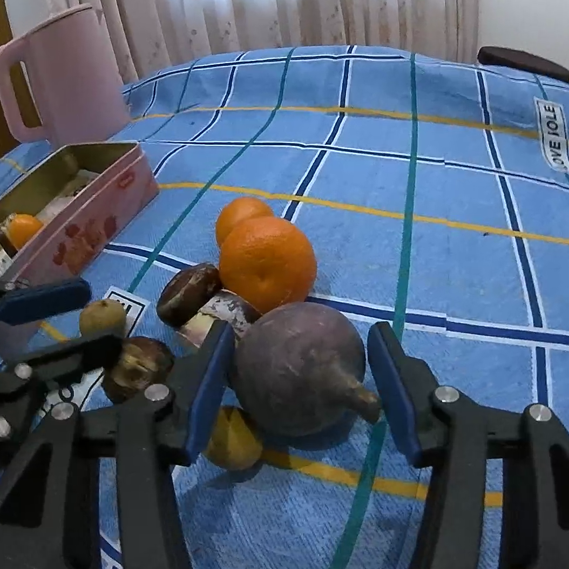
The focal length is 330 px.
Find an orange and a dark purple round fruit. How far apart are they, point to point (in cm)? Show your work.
Orange: at (266, 264), depth ~ 14.6 cm
Dark purple round fruit: at (299, 360), depth ~ 9.9 cm
Offset across the image ~ 3.1 cm
Depth offset = 14.6 - 9.9 = 4.7 cm
Straight-line distance = sqrt(offset across the image**2 + depth offset**2) = sqrt(3.1**2 + 4.7**2) = 5.6 cm
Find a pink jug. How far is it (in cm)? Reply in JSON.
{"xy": [68, 58], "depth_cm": 32.0}
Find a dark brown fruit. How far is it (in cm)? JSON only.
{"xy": [147, 360], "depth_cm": 12.7}
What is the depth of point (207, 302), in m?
0.140
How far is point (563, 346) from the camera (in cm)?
12.2
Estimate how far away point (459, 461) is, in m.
0.051
